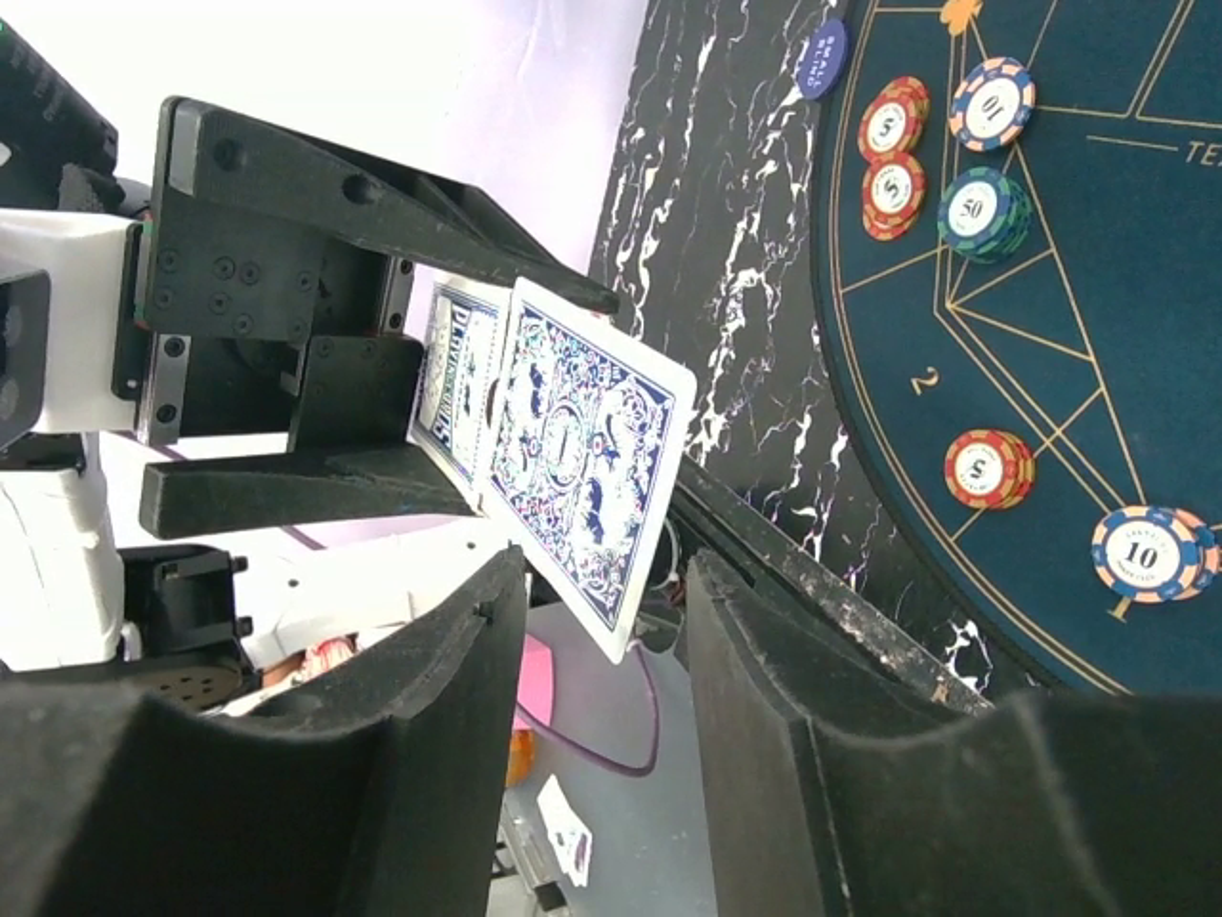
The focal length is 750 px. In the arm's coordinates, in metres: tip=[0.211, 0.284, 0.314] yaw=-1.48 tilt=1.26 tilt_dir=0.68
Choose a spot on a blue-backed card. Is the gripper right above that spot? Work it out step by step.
Blue-backed card: pixel (592, 409)
Spot straight below the gripper: (628, 564)
Error right in the image ≈ -0.015 m
Error up in the image ≈ 0.033 m
Image right, in the arm's axes = (cos(yaw), sin(yaw)) = (cos(-1.48), sin(-1.48)) = (0.091, -0.996)
Image up, in the arm's axes = (-sin(yaw), cos(yaw)) = (0.996, 0.091)
Move = error right × image right + error up × image up = -0.015 × (0.091, -0.996) + 0.033 × (0.996, 0.091) = (0.032, 0.018) m
Target = tip + move = (0.211, 0.284) + (0.032, 0.018) = (0.243, 0.302) m
Distance to move = √(0.032² + 0.018²) = 0.037 m
Lined up (within 0.02 m)? 0.037 ≥ 0.02, so no
